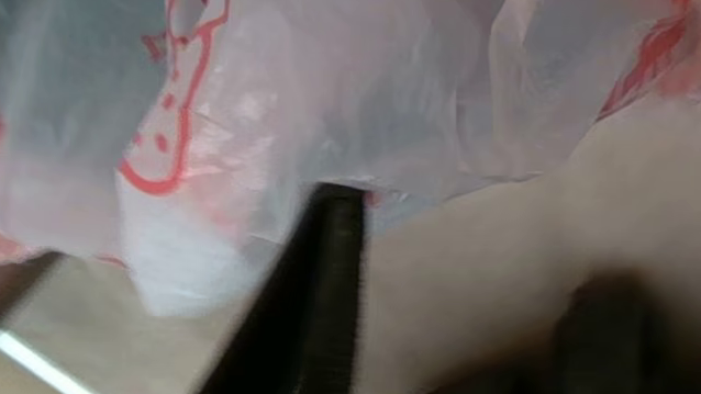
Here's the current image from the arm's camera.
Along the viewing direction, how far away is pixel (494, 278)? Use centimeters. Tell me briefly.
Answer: Estimated at 56.5 cm.
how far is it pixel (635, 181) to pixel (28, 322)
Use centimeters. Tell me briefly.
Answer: Around 69.0 cm.
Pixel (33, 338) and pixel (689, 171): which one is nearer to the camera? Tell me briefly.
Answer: Pixel (689, 171) is nearer the lens.
